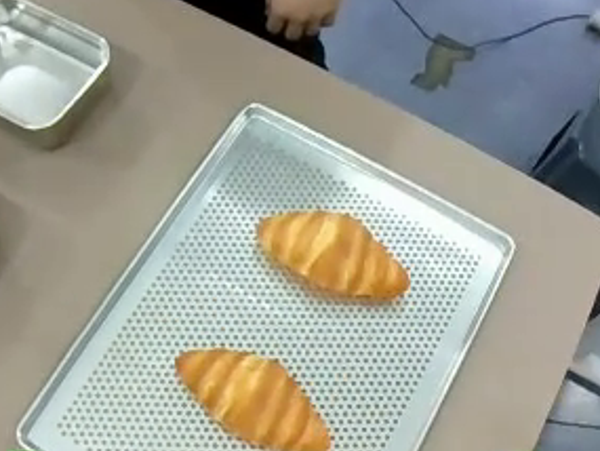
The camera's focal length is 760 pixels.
For this image, determine the depth of the perforated metal baking tray seen at column 434, row 258. Measure in centimeters.
Answer: It's roughly 72.6 centimeters from the lens.
Quick one: point column 548, row 449 or point column 148, row 3, which is farther out from the camera?
Answer: Point column 548, row 449 is more distant.
Would you say point column 314, row 104 lies more than 100 centimeters from where the camera is? (yes/no)
Answer: No
What's the depth to point column 74, row 47 in centimeters?
Answer: I'd say 77.3 centimeters.
Give the 3D distance separating the perforated metal baking tray seen at column 434, row 258 and point column 548, row 449. Measure in centimeters.
Answer: I get 103.0 centimeters.
Distance from camera: which is greater, point column 293, row 144 or point column 531, row 70?
Answer: Point column 531, row 70, it's more distant.
What's the spatial distance between point column 293, row 144 and point column 148, row 3 in centimeters?
Answer: That's roughly 24.7 centimeters.
